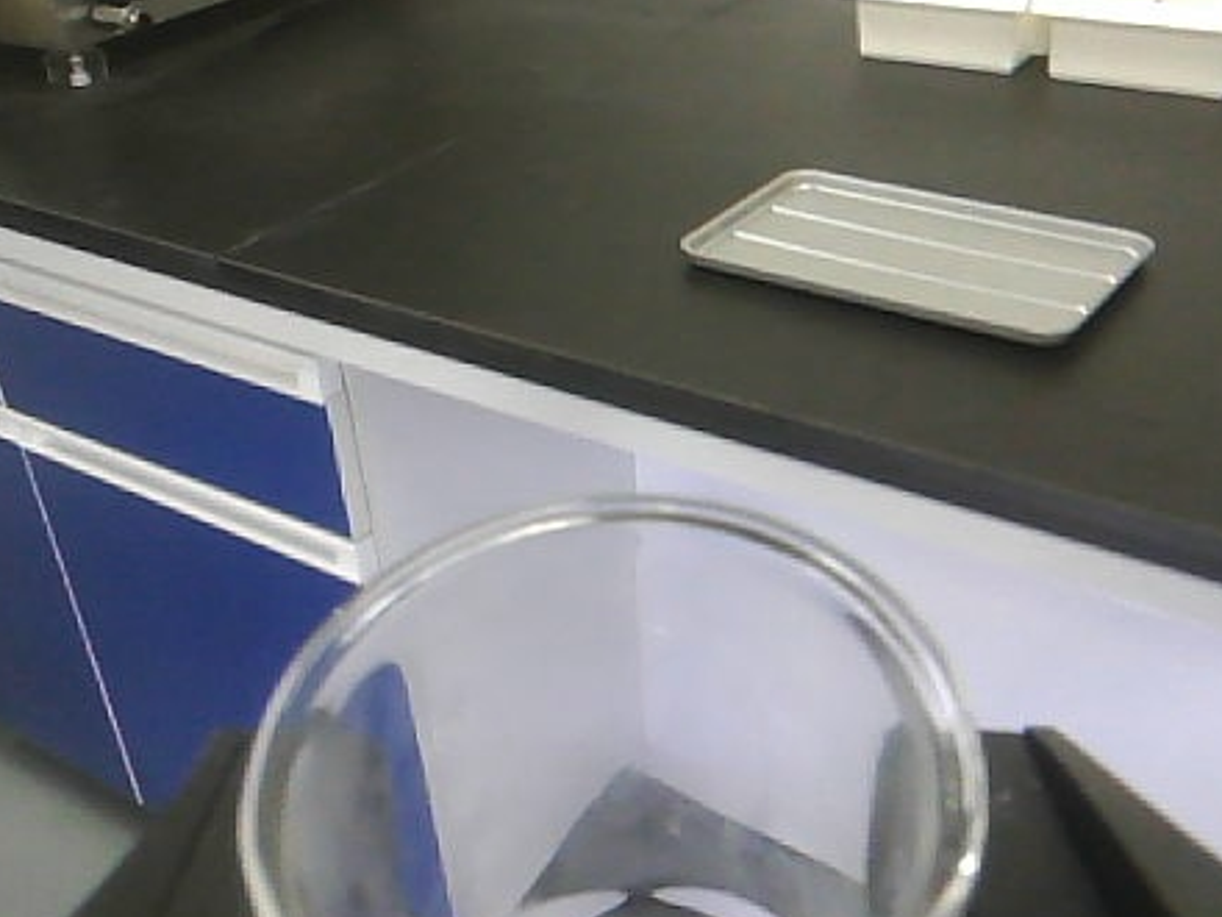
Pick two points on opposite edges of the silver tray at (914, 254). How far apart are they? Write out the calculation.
Real span ≈ 23.7 cm
Opposite edges: (717, 217), (1113, 292)
Span in the image = √((1113 - 717)² + (292 - 217)²) = 403 px
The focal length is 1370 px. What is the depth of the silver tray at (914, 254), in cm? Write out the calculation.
Distance from the camera = focal length × real span / span in the image = 1370 × 23.7 / 403 = 80.6 cm
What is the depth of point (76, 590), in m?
1.236
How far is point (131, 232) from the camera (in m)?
0.900
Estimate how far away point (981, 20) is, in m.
1.053
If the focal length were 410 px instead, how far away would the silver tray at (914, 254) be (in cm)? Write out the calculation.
Distance from the camera = focal length × real span / span in the image = 410 × 23.7 / 403 = 24.1 cm
